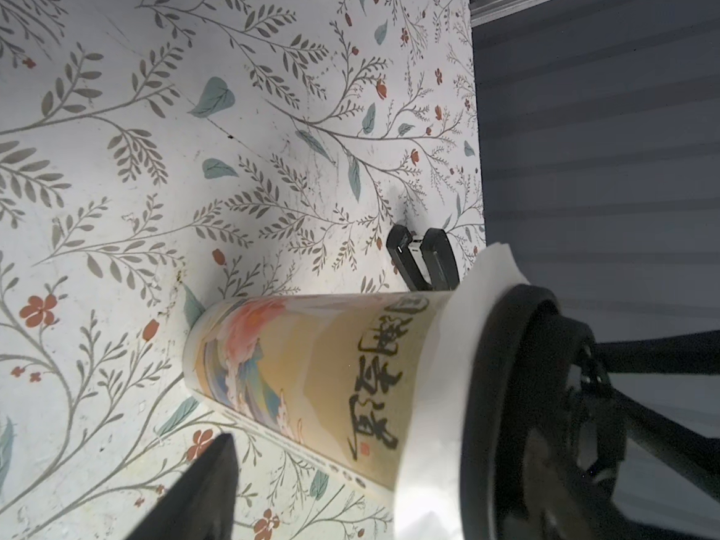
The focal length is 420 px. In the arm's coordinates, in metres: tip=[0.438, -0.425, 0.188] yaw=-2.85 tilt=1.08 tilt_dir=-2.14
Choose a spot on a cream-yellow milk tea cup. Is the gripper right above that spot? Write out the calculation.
Cream-yellow milk tea cup: pixel (300, 378)
Going straight down, the gripper lands at: (86, 370)
Error right in the image ≈ 0.034 m
Error up in the image ≈ 0.002 m
Image right, in the arm's axes = (cos(yaw), sin(yaw)) = (cos(-2.85), sin(-2.85)) = (-0.958, -0.287)
Image up, in the arm's axes = (-sin(yaw), cos(yaw)) = (0.287, -0.958)
Move = error right × image right + error up × image up = 0.034 × (-0.958, -0.287) + 0.002 × (0.287, -0.958) = (-0.032, -0.012) m
Target = tip + move = (0.438, -0.425) + (-0.032, -0.012) = (0.406, -0.437) m
Distance to move = √((-0.032)² + (-0.012)²) = 0.034 m
Lined up (within 0.02 m)? 0.034 ≥ 0.02, so no
